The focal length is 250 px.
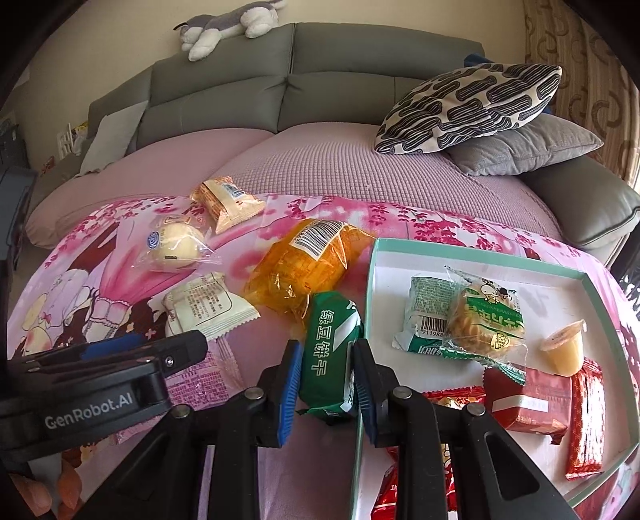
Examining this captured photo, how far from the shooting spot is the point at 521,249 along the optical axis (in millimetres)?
233

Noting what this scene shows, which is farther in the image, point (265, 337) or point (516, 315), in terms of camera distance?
point (265, 337)

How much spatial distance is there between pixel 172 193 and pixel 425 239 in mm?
457

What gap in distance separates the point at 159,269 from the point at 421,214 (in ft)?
0.950

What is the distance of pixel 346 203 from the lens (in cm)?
29.1

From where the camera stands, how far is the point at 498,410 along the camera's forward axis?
0.352ft

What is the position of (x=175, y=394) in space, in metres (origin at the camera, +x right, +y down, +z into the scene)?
(-0.094, 0.071, 0.123)

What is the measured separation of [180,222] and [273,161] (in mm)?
258

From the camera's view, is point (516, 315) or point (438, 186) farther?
point (438, 186)

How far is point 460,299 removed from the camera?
132 mm

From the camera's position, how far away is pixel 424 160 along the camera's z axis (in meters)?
0.381

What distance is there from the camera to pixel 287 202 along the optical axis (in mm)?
294

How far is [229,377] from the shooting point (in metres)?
0.138

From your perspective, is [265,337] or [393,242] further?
[393,242]

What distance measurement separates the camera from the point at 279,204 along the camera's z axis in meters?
0.292

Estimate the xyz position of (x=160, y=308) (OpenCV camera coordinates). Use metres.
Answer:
(-0.145, 0.023, 0.183)

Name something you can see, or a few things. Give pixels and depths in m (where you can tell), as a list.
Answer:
- green biscuit packet (329, 352): 0.119 m
- orange bag (300, 268): 0.163 m
- green-and-white packet (423, 315): 0.150 m
- small jelly cup (562, 348)

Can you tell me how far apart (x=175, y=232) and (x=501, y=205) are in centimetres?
45.1
